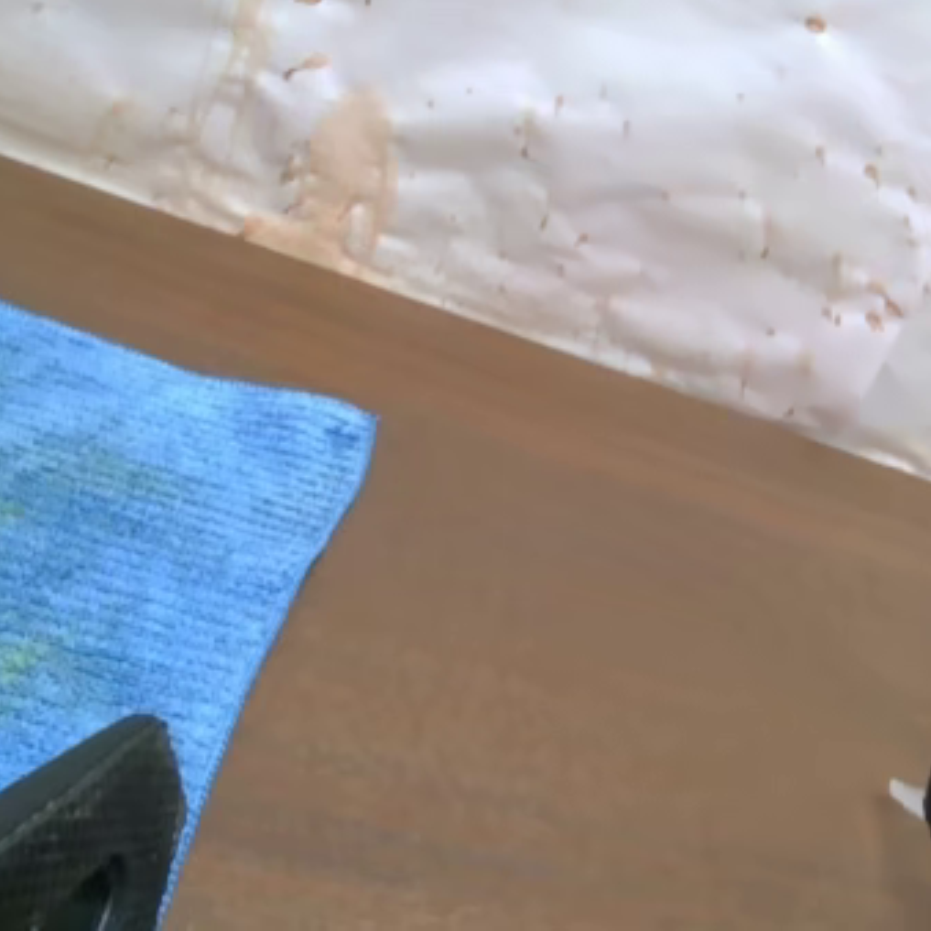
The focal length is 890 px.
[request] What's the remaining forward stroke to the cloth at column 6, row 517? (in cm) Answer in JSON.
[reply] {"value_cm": 19.1}
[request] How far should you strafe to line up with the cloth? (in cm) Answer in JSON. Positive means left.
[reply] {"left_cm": 20.4}
